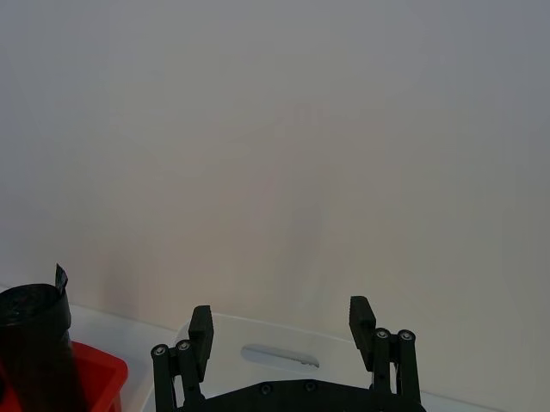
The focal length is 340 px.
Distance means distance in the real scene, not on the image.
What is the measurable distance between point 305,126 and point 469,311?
250 mm

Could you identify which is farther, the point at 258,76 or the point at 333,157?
the point at 333,157

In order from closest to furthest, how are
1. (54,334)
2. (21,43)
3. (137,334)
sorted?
(54,334), (21,43), (137,334)

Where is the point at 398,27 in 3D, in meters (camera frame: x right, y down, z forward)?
(0.082, -0.118, 0.224)

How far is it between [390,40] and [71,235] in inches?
14.60

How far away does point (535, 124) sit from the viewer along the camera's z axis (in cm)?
23.9

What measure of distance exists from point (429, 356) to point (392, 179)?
23.1cm

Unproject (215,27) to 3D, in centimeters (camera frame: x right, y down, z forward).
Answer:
(-4.3, -12.9, 24.4)

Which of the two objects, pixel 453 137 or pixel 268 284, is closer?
pixel 453 137

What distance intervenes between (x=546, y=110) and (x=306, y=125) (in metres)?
0.166

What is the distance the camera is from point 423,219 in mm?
293

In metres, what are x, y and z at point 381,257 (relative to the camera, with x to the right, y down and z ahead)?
(0.101, 0.049, 0.322)

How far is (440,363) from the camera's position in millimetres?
384

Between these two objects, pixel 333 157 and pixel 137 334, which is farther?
pixel 137 334

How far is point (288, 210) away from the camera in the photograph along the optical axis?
0.313m

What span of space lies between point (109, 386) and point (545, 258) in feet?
1.289

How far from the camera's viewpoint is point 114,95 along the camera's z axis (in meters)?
0.285

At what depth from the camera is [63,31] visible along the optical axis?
264 millimetres

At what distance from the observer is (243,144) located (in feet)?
0.943

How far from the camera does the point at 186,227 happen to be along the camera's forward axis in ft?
1.130

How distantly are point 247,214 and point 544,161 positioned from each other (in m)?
0.241

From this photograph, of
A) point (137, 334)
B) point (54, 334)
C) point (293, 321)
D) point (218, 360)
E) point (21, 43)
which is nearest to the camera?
point (54, 334)

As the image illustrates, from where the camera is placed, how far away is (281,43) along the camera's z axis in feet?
0.794
